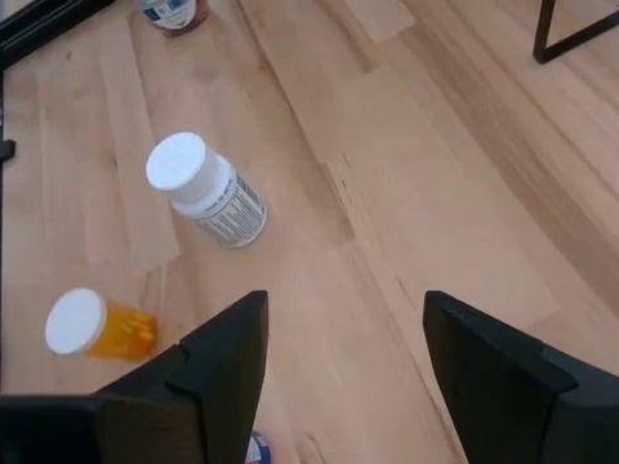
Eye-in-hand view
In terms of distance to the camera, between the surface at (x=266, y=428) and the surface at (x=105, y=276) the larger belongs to the surface at (x=105, y=276).
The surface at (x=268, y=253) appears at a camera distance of 330 millimeters.
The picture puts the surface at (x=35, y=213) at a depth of 439 millimeters.
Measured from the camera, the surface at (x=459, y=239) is 288 millimeters away.
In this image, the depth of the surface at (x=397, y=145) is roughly 332 millimeters.
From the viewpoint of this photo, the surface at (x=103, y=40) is 525 millimeters away.
